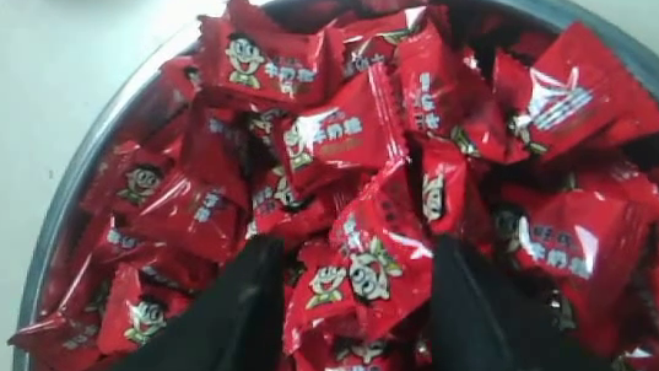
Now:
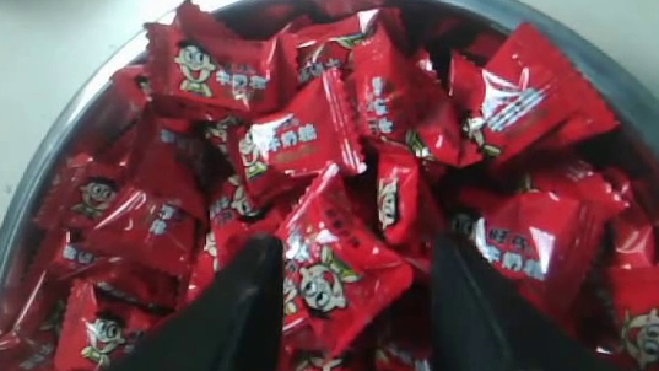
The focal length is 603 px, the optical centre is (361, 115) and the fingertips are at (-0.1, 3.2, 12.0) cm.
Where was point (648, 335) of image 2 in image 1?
out of view
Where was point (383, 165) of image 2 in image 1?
[427, 160]
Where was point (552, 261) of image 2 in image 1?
[597, 260]
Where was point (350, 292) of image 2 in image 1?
[393, 285]
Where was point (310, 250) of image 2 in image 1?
[361, 238]
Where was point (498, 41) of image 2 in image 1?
[548, 40]
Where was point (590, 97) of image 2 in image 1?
[641, 98]
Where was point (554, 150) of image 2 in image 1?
[601, 150]
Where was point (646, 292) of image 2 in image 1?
out of view
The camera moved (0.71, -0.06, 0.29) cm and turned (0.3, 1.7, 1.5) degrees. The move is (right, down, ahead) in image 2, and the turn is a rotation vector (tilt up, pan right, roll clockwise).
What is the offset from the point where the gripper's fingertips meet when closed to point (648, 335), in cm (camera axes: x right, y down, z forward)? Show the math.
In image 1: out of view, so can't triangulate
Depth ≈ 12.6 cm
Right of the camera = (x − centre x) × depth / focal length = (648 − 361) × 12.6 / 603 = 6.0 cm
Down from the camera = (y − centre y) × depth / focal length = (335 − 115) × 12.6 / 603 = 4.6 cm
Offset = (right, down, depth) − fingertips = (6.0, 4.6, 12.6) − (-0.1, 3.2, 12.0) = (6.1, 1.4, 0.6) cm
Is that point where the fingertips would close? no
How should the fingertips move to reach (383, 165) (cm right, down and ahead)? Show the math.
In image 1: (427, 160)
Lens distortion: small
Corrected for the turn = (427, 160) rotated by (-0.3, -1.7, -1.5) degrees = (410, 162)
Disparity in x = 410 − 383 = 27 px
Pixels from centre = 410 − 361 = 49 px
Depth = (focal length × move right − pixels from centre × move ahead) / disparity = (603 × 0.71 − 49 × 0.29) / 27 = (428.13 − 14.21) / 27 = 413.92 / 27 = 15.3 cm
Right of the camera = (x − centre x) × depth / focal length = (383 − 361) × 15.3 / 603 = 0.6 cm
Down from the camera = (y − centre y) × depth / focal length = (165 − 115) × 15.3 / 603 = 1.3 cm
Offset = (right, down, depth) − fingertips = (0.6, 1.3, 15.3) − (-0.1, 3.2, 12.0) = (0.7, -1.9, 3.3) cm
Is that point where the fingertips would close? no
